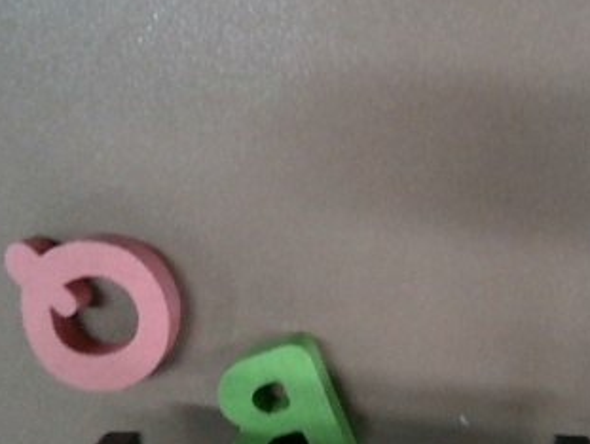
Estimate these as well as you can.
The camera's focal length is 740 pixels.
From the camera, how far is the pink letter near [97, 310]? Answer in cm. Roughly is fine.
17
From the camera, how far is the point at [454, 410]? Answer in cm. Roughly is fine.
16
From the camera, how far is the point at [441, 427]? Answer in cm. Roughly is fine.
16
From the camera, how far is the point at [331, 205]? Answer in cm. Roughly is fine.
15
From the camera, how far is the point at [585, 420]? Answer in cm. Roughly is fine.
15
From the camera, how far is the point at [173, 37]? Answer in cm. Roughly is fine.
15
